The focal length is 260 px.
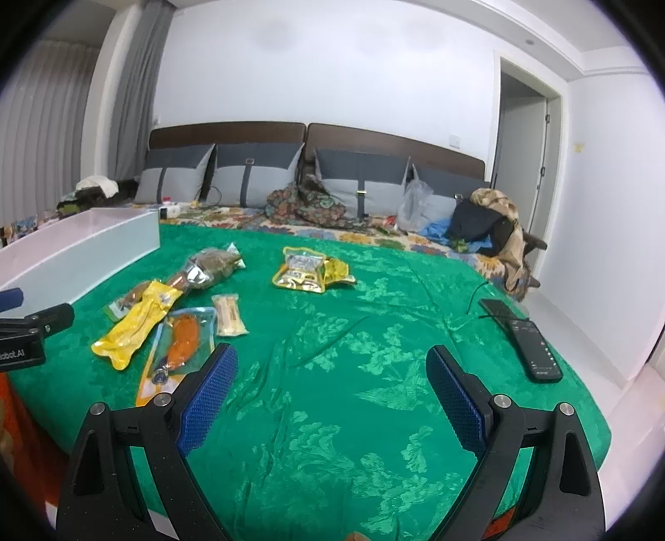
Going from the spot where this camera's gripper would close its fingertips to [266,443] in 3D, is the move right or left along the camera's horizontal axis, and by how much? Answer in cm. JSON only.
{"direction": "left", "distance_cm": 5.7}

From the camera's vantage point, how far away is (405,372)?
296mm

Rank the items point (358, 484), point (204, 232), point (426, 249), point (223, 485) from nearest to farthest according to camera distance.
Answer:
point (223, 485)
point (358, 484)
point (204, 232)
point (426, 249)

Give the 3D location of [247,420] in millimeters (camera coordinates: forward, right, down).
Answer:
(207, -77, 136)

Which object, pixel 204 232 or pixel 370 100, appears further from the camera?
pixel 370 100

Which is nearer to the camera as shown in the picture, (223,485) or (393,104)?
(223,485)

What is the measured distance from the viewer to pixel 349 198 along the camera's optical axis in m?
1.421

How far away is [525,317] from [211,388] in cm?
57.9

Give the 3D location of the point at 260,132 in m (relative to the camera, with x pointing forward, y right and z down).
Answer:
(1.464, -0.458, -0.953)

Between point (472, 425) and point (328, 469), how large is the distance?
6.58 inches

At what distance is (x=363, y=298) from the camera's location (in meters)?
0.459

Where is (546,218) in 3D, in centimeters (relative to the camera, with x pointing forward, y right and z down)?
(166.3, 196.2, -52.8)

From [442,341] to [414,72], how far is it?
1.844 metres

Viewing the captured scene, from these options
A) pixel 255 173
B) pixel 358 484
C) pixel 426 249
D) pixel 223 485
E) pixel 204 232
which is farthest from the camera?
pixel 255 173

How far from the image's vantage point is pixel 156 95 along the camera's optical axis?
4.458 feet

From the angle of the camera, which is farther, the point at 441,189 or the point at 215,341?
the point at 441,189

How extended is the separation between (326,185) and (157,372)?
1363 millimetres

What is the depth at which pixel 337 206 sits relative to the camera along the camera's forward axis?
1329 millimetres

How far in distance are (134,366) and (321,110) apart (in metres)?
1.730

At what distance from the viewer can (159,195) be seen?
1369 millimetres

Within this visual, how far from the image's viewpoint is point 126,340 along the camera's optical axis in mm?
238

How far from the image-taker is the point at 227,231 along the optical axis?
73.5cm

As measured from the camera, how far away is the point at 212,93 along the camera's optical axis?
4.548ft

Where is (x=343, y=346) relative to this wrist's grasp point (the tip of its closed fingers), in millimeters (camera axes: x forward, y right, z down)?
(201, 17, 55)

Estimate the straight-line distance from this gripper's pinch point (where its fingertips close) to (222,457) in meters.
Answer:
0.153

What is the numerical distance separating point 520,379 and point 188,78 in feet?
7.951

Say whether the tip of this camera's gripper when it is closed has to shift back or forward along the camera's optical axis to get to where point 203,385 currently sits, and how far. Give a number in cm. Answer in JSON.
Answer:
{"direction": "back", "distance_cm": 5.2}
